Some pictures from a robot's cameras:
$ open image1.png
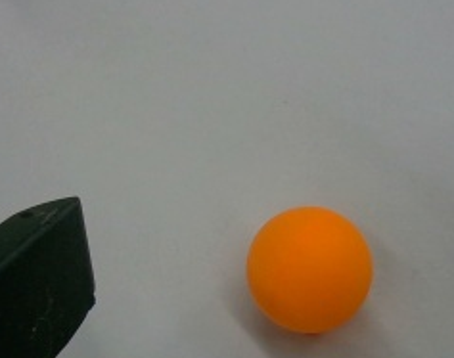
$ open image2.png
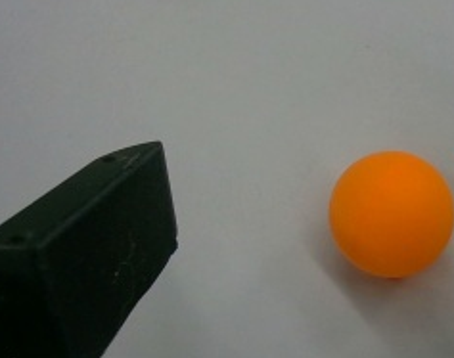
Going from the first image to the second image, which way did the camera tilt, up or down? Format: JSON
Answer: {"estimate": "down"}
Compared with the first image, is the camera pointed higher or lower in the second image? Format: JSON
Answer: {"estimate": "lower"}
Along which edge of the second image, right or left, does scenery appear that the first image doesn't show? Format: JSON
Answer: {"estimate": "left"}
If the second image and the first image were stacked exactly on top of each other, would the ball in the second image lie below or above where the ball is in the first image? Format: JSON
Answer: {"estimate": "above"}
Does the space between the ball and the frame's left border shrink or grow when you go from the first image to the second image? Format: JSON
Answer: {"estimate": "grow"}
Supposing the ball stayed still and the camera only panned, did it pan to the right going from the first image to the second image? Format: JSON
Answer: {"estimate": "no"}
